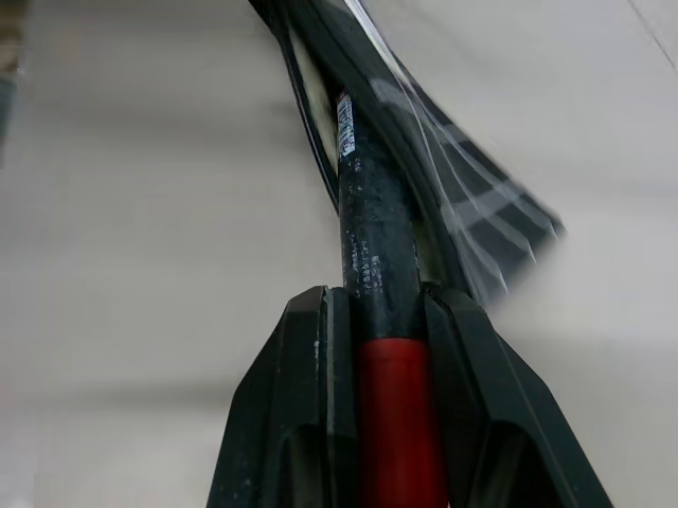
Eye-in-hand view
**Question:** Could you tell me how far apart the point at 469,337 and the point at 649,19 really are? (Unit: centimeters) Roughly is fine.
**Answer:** 37 cm

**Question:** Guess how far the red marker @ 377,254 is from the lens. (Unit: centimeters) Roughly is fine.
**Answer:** 9 cm

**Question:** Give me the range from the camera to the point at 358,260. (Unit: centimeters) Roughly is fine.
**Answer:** 9 cm

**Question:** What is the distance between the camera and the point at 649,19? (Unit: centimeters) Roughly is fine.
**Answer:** 31 cm

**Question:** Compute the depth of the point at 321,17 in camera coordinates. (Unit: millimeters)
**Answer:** 128 mm

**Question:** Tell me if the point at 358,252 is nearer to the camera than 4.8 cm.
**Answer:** Nope

